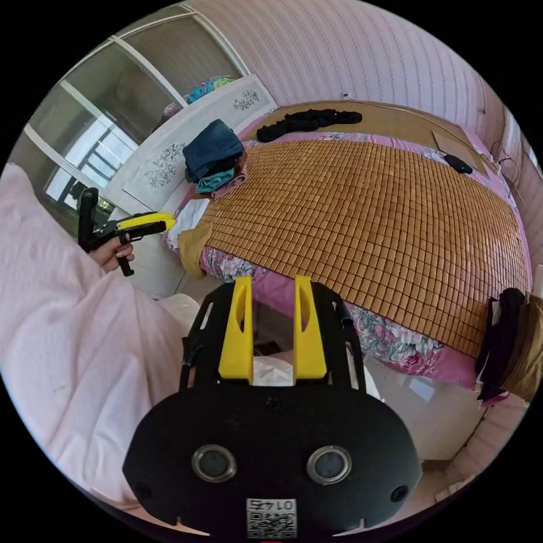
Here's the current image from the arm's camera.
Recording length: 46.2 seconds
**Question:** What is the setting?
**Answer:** It is a bedroom with a bed covered by a brown tiled mat.

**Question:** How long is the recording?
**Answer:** 46.2 seconds

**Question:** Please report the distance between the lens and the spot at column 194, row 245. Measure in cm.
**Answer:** roughly 81.4 centimeters

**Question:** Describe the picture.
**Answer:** A fisheye view shows a black and yellow gripper in front of a bed with a brown tiled mat and clothes around its edges, while a hand at the left holds another gripper.

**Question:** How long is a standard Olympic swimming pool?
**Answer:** 50 metres

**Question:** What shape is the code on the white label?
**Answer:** Square

